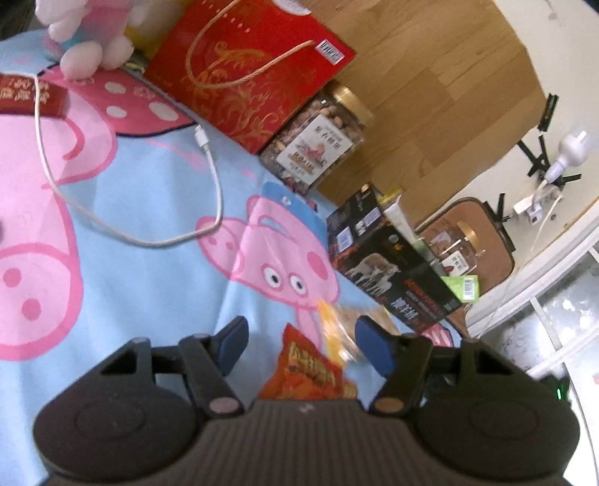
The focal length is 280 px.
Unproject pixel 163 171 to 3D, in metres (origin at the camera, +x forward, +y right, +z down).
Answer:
(0.193, -0.112, -0.068)

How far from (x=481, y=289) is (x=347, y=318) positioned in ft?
2.12

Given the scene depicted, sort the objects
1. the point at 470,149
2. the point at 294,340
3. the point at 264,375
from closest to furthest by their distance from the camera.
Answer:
the point at 264,375, the point at 294,340, the point at 470,149

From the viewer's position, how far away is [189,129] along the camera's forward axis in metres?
0.26

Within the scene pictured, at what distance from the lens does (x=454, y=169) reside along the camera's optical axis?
49.4cm

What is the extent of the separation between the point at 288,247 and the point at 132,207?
0.15 meters

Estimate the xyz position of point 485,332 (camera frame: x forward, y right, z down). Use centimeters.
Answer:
(72.4, 56.4, 23.6)

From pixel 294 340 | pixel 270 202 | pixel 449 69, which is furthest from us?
pixel 449 69

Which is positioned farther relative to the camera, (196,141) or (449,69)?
(449,69)

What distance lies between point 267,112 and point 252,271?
22.0 cm

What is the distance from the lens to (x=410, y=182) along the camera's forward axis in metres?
0.52

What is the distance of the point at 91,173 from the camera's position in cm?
13.6

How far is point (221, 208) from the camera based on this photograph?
0.23m

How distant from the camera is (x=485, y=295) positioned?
0.73 m

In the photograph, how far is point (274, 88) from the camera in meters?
0.29

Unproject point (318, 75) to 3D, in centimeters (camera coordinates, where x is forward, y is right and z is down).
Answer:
(28.4, 1.5, -21.9)

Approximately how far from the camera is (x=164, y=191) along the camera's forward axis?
0.595 ft

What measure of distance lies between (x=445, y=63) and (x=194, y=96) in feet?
1.35

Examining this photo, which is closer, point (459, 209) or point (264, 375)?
point (264, 375)

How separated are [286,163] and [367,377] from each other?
271 mm

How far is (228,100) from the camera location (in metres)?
0.30

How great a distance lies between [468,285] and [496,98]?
0.37m
